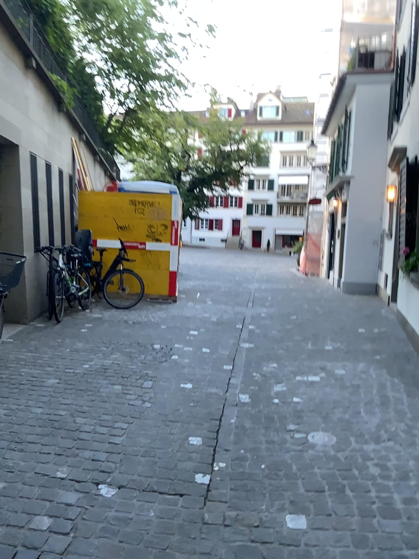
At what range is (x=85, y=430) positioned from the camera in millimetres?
2980

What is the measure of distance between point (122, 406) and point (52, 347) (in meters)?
1.81

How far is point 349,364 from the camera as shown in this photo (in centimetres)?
450

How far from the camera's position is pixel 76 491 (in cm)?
230

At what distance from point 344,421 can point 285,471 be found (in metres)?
0.82

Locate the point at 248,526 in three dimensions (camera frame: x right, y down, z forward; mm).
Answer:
(182, 1147, 2109)

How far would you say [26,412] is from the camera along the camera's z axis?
10.5ft

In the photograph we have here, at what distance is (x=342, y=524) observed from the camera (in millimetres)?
2105

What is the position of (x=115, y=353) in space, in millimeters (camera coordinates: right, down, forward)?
(-970, 838, 4848)

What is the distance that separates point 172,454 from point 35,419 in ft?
3.34

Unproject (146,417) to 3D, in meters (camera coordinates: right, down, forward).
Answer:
(-0.44, 1.01, 3.26)

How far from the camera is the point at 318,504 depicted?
226 cm

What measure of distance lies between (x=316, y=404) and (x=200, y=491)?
1458 mm

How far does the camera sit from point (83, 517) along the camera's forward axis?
2.10 meters

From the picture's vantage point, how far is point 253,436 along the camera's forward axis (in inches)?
119

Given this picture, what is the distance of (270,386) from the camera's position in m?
3.99
